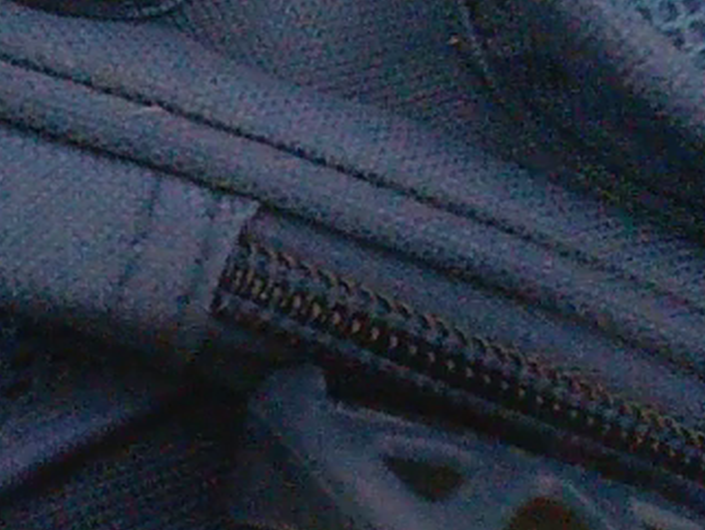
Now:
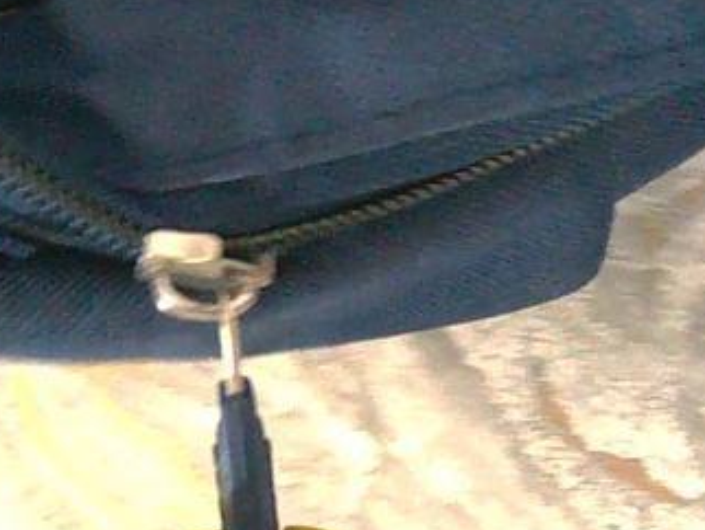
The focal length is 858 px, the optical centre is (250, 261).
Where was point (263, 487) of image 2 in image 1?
moved
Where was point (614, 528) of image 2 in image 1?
out of view
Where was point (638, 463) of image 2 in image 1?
out of view
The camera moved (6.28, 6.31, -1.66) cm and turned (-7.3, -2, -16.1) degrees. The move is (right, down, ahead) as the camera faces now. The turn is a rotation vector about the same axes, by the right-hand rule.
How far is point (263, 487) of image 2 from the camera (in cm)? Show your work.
In image 1: it moved, so can't triangulate
Depth by eye ~ 9.2 cm
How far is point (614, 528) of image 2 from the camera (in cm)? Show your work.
In image 1: out of view, so can't triangulate
Depth by eye ~ 16.6 cm
